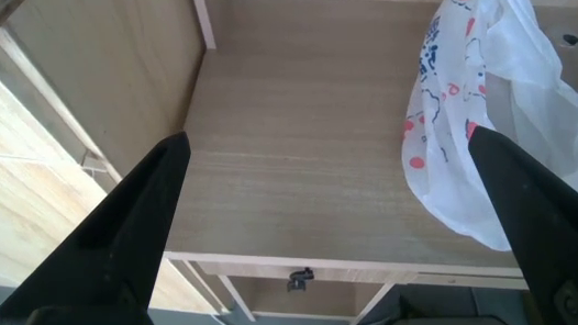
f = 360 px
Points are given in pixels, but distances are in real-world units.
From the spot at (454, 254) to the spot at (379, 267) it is 8 cm.
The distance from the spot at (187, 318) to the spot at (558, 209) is 108 cm.
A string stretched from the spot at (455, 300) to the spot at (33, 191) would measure 105 cm.
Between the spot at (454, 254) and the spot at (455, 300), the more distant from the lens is the spot at (455, 300).
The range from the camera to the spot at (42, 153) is 31 cm.
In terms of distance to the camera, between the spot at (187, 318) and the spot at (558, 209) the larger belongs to the spot at (187, 318).
